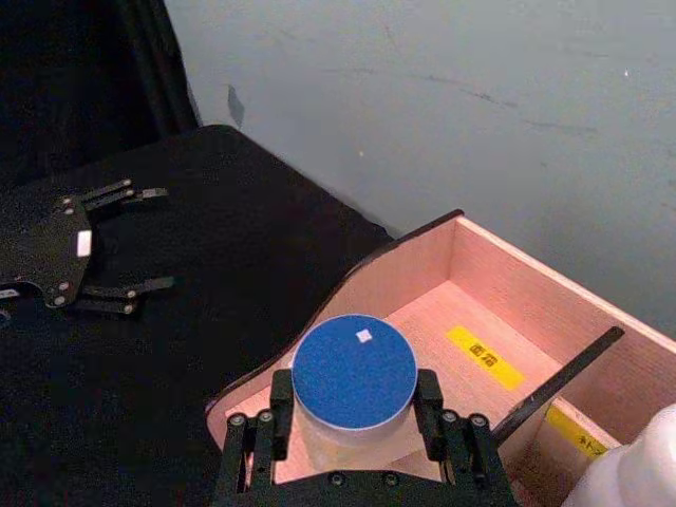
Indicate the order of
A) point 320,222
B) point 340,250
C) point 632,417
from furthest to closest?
point 320,222
point 340,250
point 632,417

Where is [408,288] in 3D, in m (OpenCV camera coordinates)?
(0.047, 0.023, 0.271)

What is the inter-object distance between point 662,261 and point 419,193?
209 mm

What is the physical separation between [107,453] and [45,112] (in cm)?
66.4

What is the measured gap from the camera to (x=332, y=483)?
0.333 ft

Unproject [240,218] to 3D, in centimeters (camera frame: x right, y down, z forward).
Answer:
(-12.0, -4.5, 52.6)

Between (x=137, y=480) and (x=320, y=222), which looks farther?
(x=320, y=222)

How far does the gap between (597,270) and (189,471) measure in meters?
0.32

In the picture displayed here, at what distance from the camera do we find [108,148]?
0.81 metres

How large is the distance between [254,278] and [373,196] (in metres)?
0.17

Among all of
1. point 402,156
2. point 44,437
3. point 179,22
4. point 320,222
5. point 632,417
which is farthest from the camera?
point 179,22

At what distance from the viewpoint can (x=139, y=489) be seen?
0.28 meters

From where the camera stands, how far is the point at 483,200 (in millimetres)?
346

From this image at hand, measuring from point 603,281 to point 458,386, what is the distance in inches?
5.60

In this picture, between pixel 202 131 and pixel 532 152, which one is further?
pixel 202 131

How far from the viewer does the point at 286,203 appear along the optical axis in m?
0.54

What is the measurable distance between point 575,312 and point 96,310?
277 mm

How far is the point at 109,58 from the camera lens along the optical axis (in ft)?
2.44

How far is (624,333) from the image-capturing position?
0.628 feet

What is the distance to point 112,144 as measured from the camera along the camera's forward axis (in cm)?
80.6

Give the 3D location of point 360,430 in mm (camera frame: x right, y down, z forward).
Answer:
(9, 60, 140)

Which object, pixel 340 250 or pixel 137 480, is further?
pixel 340 250

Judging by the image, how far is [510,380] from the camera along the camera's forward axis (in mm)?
231
